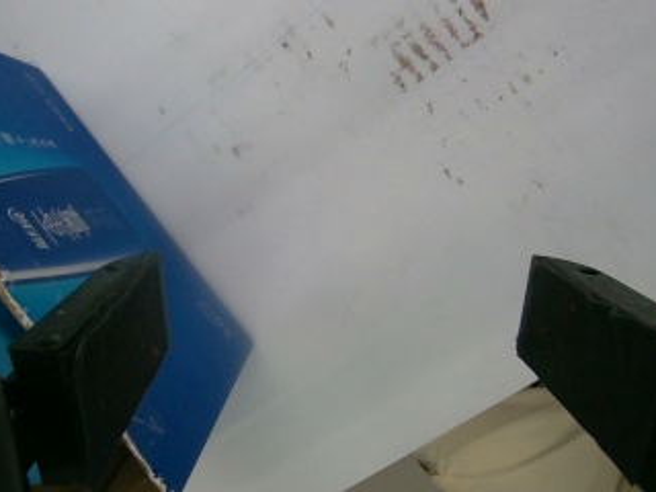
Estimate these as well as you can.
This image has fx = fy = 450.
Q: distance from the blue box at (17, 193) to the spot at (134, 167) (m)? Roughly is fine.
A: approximately 0.12 m
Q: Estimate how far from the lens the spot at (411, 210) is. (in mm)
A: approximately 304 mm
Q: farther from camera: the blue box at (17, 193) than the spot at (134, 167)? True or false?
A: false
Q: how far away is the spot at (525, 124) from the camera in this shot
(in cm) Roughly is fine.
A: approximately 30 cm
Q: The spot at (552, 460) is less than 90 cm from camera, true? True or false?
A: true
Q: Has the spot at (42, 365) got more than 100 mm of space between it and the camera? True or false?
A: false
